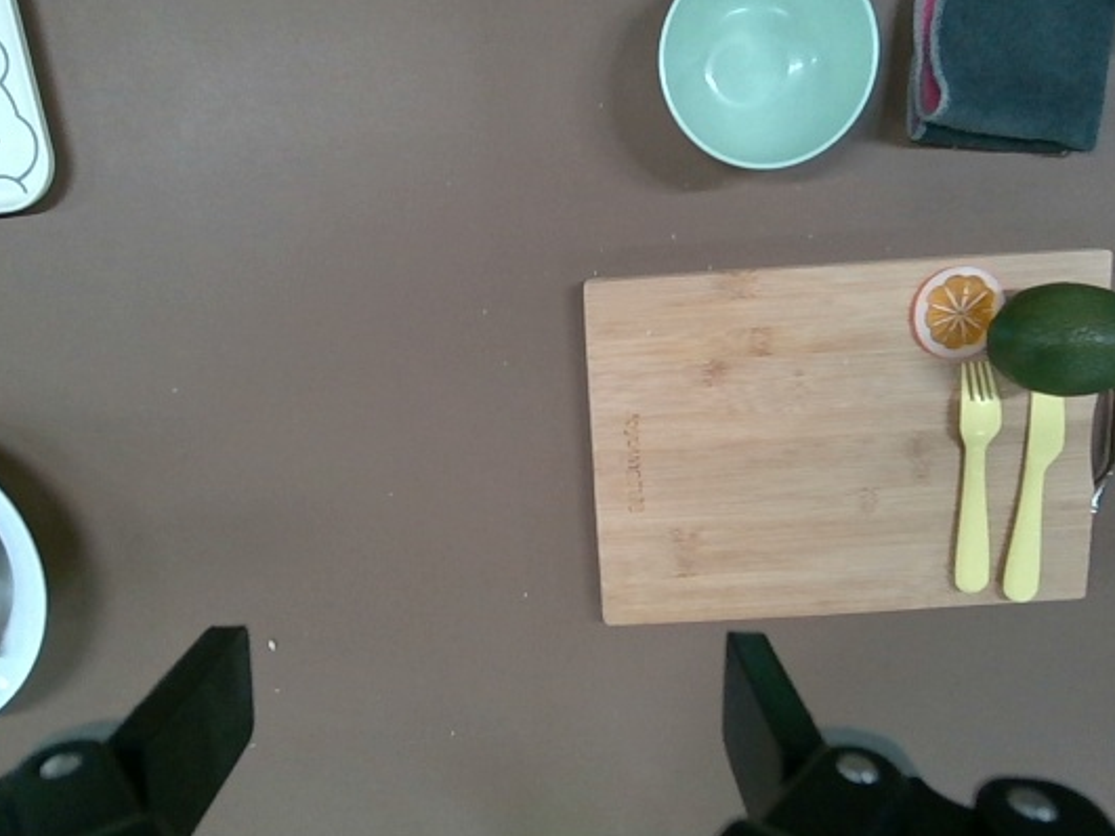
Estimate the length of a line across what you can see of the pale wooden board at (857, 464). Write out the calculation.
True span ≈ 23.4 cm
Edges: (846, 265), (865, 609)
Span in pixels = sqrt((865 - 846)^2 + (609 - 265)^2) = 345 px
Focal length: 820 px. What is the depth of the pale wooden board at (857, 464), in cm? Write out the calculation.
Depth = focal length * true span / span in pixels = 820 * 23.4 / 345 = 55.6 cm
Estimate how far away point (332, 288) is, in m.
0.526
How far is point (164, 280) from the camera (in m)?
0.528
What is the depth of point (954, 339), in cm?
50.3
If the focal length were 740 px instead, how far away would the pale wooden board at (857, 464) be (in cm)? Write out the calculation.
Depth = focal length * true span / span in pixels = 740 * 23.4 / 345 = 50.2 cm
